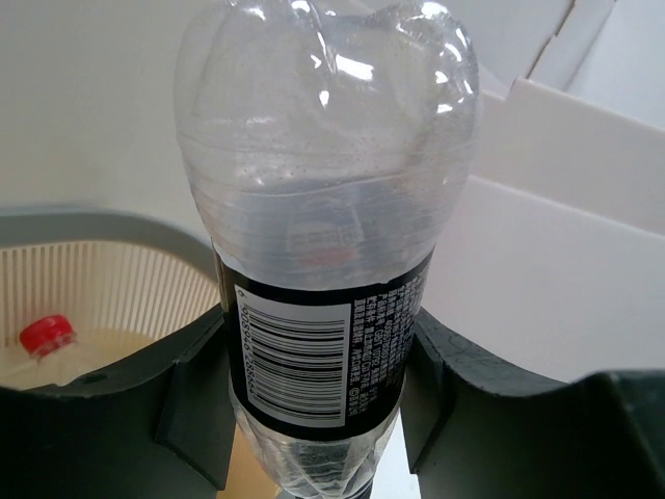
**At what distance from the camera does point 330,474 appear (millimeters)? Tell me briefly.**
The depth is 105 millimetres.

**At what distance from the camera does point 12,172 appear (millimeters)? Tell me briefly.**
The depth is 237 millimetres.

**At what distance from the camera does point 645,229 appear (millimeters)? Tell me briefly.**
The depth is 596 millimetres.

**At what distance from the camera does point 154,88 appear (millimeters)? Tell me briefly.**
The depth is 279 millimetres.

